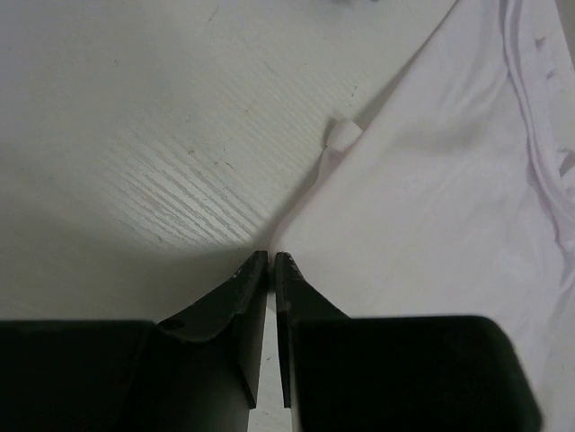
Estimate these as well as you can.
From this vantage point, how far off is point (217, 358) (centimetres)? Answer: Estimated at 6.2 centimetres.
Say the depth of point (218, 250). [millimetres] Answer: Point (218, 250) sits about 143 millimetres away.
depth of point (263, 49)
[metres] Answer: Roughly 0.146 metres.
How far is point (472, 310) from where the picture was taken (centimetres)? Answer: It's 26.9 centimetres away.
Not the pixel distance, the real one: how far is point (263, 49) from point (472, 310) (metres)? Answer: It comes to 0.243 metres.
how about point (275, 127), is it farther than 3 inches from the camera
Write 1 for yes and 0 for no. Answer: 1
